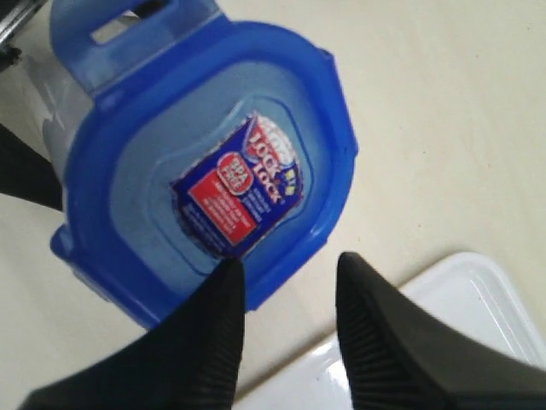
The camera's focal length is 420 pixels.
Are the camera and the surface at 341,319 separated by more than 6.6 cm? Reply YES or NO.
YES
Are the camera and the surface at 467,150 separated by more than 10 cm? Reply YES or NO.
YES
Are the camera and the surface at 415,38 separated by more than 10 cm? Reply YES or NO.
YES
Are the camera and the surface at 455,298 separated by more than 50 cm? Reply YES or NO.
NO
Are the camera and the surface at 35,245 separated by more than 10 cm? Reply YES or NO.
YES
Are the camera and the surface at 423,319 separated by more than 3.4 cm? Reply YES or NO.
YES
Depth to the surface at 450,313, please.
About 29.6 cm from the camera.
